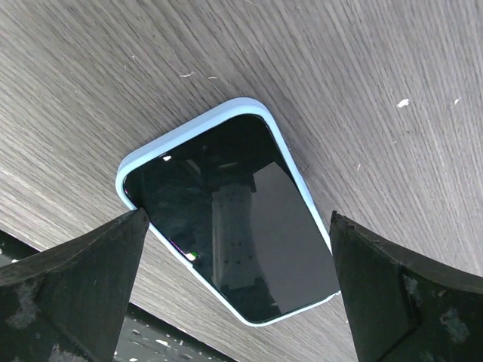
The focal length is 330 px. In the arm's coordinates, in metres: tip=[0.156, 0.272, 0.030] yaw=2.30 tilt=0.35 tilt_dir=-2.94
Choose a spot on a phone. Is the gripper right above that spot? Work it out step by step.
Phone: at (212, 179)
Where the gripper would land: (231, 205)
Error right in the image ≈ -0.008 m
Error up in the image ≈ 0.017 m
Image right, in the arm's axes = (cos(yaw), sin(yaw)) = (cos(2.30), sin(2.30)) = (-0.666, 0.746)
Image up, in the arm's axes = (-sin(yaw), cos(yaw)) = (-0.746, -0.666)
Move = error right · image right + error up · image up = -0.008 · (-0.666, 0.746) + 0.017 · (-0.746, -0.666) = (-0.007, -0.017) m
Goal = tip + move = (0.156, 0.272) + (-0.007, -0.017) = (0.149, 0.255) m
Length of the move = √((-0.007)² + (-0.017)²) = 0.018 m
Lined up (within 0.02 m)? 0.018 < 0.02, so yes
